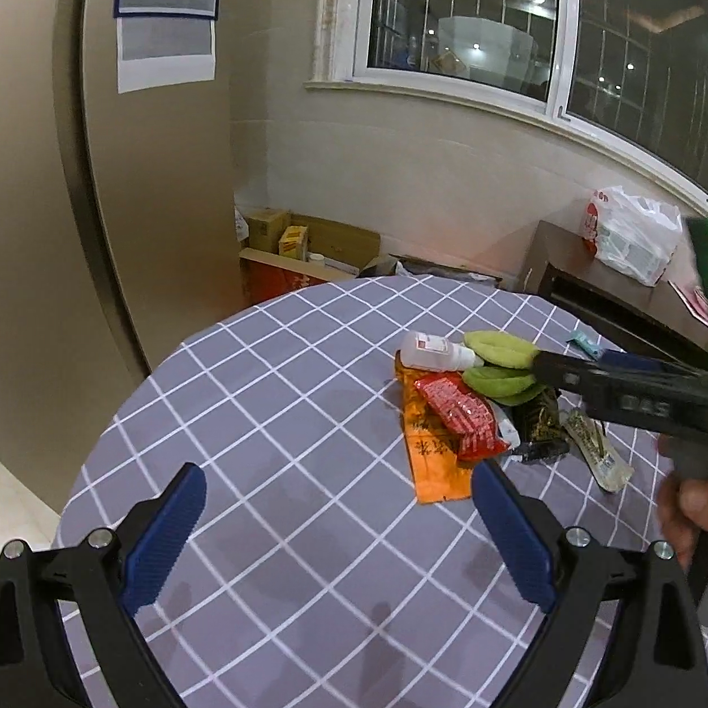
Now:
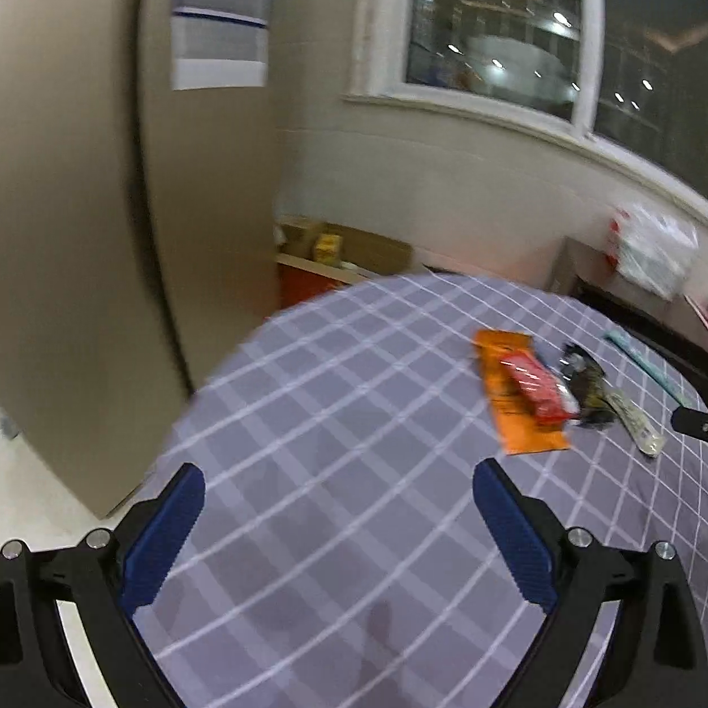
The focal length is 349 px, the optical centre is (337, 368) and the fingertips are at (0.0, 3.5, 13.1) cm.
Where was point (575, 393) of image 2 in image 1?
[521, 421]
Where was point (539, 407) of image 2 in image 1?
[465, 442]
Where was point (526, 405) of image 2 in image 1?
[450, 440]
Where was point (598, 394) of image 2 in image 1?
[549, 423]
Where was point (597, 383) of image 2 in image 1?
[549, 408]
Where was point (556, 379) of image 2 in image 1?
[493, 407]
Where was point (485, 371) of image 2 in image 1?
[403, 401]
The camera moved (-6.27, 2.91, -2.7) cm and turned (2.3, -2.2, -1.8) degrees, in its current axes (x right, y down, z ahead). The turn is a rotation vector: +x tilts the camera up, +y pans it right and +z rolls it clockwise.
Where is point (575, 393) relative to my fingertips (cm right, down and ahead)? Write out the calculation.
Match in image 1: (521, 421)
Lens distortion: significant, but it mostly cancels in the depth
Without the rotation = (521, 421) rotated by (-2.3, 2.2, 1.8) degrees = (538, 443)
Disparity in y = 443 - 393 = 50 px
Pixels from centre = 443 - 368 = 75 px
Depth = (focal length * move down - pixels from centre * move ahead) / disparity = (349 * 2.91 - 75 * (-2.7)) / 50 = (1015.59 - (-202.5)) / 50 = 1218.09 / 50 = 24.4 cm
Right of the camera ≈ 20.1 cm
Down from the camera ≈ 2.1 cm
From the fingertips = (right, down, depth) - fingertips = (20.1, 2.1, 24.4) - (0.0, 3.5, 13.1) = (20.1, -1.4, 11.3) cm
Between the fingers? no
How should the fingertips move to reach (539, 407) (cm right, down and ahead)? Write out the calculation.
Match in image 1: (465, 442)
Lens distortion: too large to triangulate
Depth ≈ 22.4 cm
Right of the camera ≈ 14.8 cm
Down from the camera ≈ 2.8 cm
From the fingertips = (right, down, depth) - fingertips = (14.8, 2.8, 22.4) - (0.0, 3.5, 13.1) = (14.8, -0.7, 9.3) cm
Between the fingers? no
